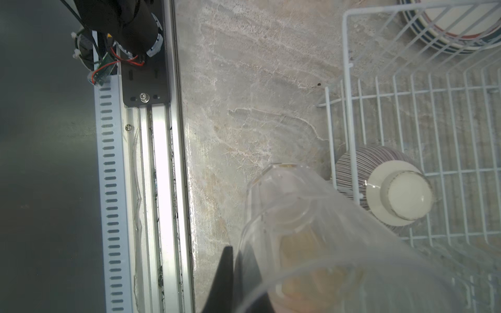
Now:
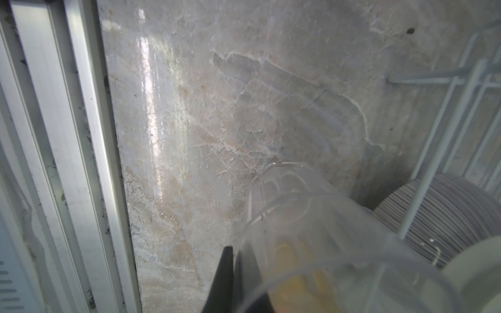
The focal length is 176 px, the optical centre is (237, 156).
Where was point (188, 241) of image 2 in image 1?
[223, 218]
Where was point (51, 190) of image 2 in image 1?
[151, 188]
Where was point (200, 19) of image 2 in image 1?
[221, 98]
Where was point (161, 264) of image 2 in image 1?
[206, 237]
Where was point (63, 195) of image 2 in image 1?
[156, 191]
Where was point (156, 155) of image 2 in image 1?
[204, 161]
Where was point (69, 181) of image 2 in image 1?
[161, 182]
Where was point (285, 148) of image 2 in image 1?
[272, 149]
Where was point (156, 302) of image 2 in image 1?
[203, 276]
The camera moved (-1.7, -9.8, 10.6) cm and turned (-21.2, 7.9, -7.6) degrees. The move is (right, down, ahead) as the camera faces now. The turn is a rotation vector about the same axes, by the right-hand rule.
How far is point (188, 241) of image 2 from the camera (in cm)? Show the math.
Same point in image 1: (223, 218)
Lens distortion: small, but non-square pixels can throw off triangulation
Depth by eye ≈ 17.2 cm
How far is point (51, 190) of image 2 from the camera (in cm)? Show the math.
Same point in image 1: (151, 188)
Lens distortion: small
With the camera's turn undone = (151, 188) rotated by (21.2, -7.9, 7.6) degrees = (118, 107)
Disparity in y = 107 - 190 = -83 px
Pixels from centre = 107 - 156 = -49 px
Depth = (focal length · move down - pixels from centre · move ahead) / disparity = (176 · (-9.8) - (-49) · 10.6) / (-83) = (-1724.8 - (-519.4)) / (-83) = -1205.4 / (-83) = 14.5 cm
